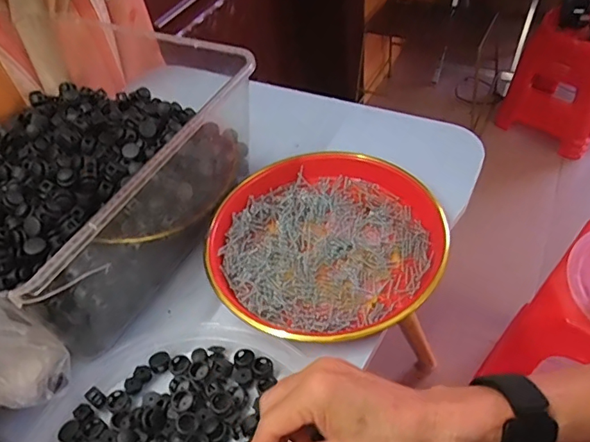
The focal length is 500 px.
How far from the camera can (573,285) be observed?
0.70 metres

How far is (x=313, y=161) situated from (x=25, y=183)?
0.27m

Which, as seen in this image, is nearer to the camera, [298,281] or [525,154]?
[298,281]

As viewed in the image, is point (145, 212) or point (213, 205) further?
point (213, 205)

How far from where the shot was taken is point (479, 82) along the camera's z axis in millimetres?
1788

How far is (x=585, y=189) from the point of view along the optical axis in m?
1.61

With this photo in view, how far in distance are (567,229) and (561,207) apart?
8.3cm

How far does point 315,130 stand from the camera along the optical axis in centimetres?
69.8

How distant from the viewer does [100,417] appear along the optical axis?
38.2cm

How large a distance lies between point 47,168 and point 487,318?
1060mm

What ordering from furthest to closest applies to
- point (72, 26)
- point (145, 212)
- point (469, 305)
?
point (469, 305), point (72, 26), point (145, 212)

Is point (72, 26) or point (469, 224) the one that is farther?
point (469, 224)

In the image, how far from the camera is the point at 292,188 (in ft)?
1.74

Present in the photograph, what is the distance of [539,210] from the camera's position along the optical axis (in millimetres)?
1642

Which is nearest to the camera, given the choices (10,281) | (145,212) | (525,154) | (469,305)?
(10,281)

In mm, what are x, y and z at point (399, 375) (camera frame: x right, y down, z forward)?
(244, 358, 1133)

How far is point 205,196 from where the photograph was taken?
48.4 cm

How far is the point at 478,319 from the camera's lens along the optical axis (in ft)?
3.82

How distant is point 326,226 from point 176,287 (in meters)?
0.16

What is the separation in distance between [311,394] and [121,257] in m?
0.21

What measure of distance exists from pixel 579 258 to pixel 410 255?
0.41 meters

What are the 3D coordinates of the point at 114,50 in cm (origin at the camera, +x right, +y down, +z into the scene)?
(-22.9, -21.6, 64.6)

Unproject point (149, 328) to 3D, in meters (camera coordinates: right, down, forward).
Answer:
(-0.128, 0.095, 0.438)
